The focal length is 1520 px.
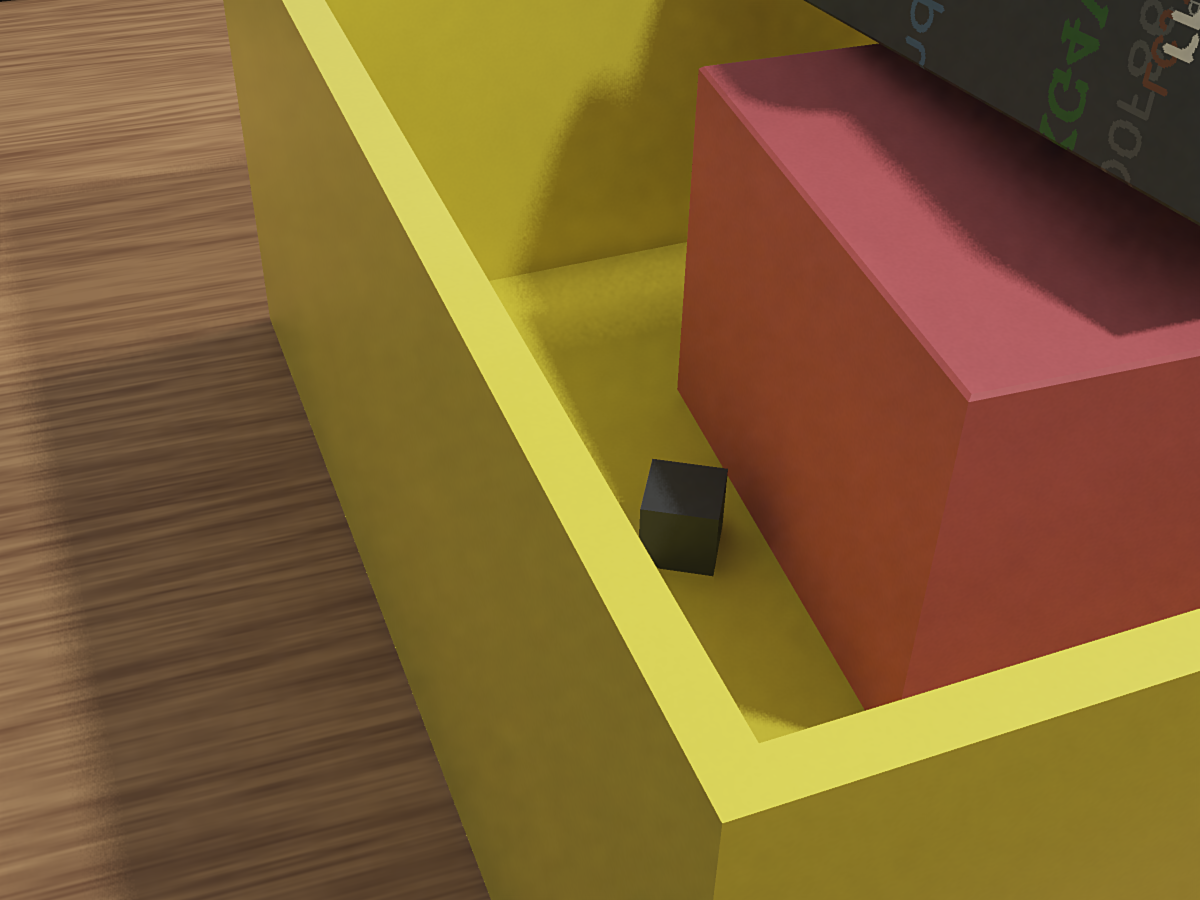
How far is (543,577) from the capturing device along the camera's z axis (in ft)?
0.58

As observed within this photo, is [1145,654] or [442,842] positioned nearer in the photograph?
[1145,654]

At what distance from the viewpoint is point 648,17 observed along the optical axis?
373 mm

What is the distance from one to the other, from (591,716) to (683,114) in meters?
0.26

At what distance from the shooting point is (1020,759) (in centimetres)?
14.6

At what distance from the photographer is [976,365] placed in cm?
23.7

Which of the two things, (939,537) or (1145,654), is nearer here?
(1145,654)

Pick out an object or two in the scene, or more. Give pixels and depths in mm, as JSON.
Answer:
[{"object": "box", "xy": [939, 368], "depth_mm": 238}]

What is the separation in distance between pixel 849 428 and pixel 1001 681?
13.2cm

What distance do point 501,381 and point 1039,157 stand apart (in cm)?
15.0

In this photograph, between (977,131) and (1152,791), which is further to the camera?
(977,131)

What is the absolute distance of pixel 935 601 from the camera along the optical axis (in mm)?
261

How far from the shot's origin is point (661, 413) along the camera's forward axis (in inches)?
14.30

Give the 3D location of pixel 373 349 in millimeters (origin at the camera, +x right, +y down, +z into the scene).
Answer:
(-38, -17, 252)

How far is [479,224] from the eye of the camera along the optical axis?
0.39 metres

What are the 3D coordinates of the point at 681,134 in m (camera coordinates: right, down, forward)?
(0.021, -0.083, 0.398)

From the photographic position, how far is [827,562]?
0.977ft

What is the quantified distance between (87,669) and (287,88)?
0.399 feet
